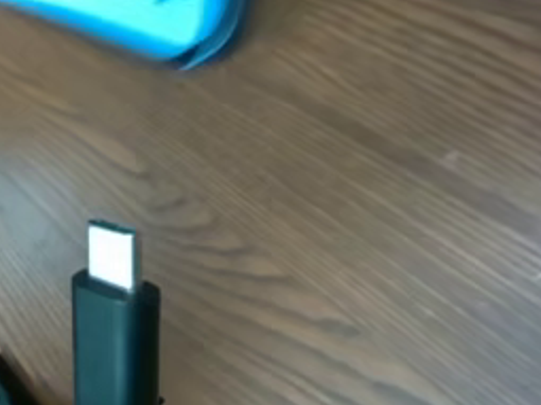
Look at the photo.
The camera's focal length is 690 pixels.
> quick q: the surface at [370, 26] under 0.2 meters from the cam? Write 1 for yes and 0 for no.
0
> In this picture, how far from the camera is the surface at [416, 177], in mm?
366 millimeters
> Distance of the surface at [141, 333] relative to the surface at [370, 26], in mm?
335 millimeters
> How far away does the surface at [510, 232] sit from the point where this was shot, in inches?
13.3 inches
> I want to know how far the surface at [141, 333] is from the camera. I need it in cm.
8.2 centimeters
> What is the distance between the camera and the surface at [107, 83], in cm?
50.3 centimeters
